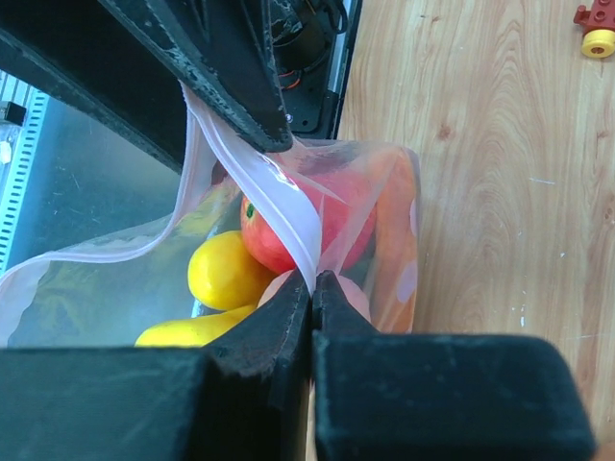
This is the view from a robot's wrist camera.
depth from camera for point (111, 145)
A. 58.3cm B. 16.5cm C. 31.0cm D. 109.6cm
A. 58.3cm
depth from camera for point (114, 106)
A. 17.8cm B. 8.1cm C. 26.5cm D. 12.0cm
D. 12.0cm
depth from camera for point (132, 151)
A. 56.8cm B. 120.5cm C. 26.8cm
A. 56.8cm
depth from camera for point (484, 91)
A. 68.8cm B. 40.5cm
B. 40.5cm
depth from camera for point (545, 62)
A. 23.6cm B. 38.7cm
B. 38.7cm
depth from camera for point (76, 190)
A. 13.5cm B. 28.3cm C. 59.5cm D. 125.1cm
C. 59.5cm
